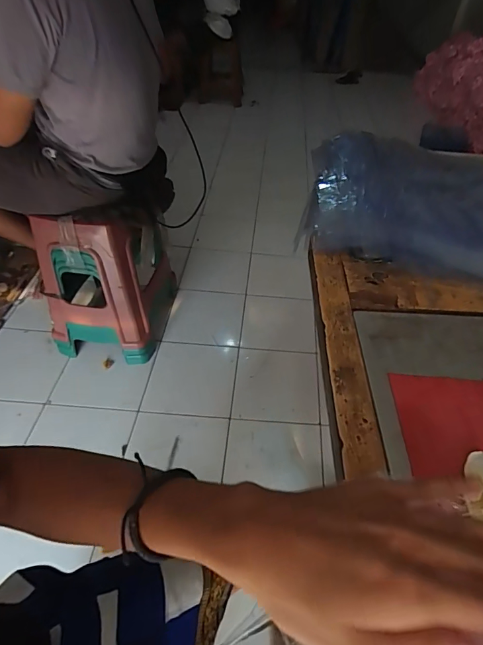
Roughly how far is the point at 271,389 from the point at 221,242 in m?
0.92

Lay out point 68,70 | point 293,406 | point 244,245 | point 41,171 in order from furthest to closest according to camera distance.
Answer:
point 244,245 → point 293,406 → point 41,171 → point 68,70

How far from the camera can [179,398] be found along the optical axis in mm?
1416

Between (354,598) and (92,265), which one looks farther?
(92,265)

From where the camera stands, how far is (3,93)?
0.84m

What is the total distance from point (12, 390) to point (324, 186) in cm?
134.6

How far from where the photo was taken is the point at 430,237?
1.538ft

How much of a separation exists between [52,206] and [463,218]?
3.415 ft

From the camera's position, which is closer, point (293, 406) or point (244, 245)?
point (293, 406)

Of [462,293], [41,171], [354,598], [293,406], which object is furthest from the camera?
[293,406]

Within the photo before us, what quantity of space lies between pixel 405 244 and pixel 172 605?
52.1 centimetres

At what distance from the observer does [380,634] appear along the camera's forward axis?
0.19 metres

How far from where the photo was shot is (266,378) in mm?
1430

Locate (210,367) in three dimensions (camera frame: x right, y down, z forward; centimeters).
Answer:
(-10.8, 15.8, 147.2)

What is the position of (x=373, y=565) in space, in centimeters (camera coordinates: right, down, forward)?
(6.8, 12.3, 20.1)

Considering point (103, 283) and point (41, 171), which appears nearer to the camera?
point (41, 171)

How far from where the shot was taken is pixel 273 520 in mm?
228

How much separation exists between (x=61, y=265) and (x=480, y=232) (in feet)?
3.64

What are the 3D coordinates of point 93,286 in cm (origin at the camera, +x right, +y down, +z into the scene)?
(-65.7, -17.3, 181.9)

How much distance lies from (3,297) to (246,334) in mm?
1002

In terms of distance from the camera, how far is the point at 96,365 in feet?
4.85

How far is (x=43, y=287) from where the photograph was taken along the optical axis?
132.3 cm

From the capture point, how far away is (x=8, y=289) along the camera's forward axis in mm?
1694
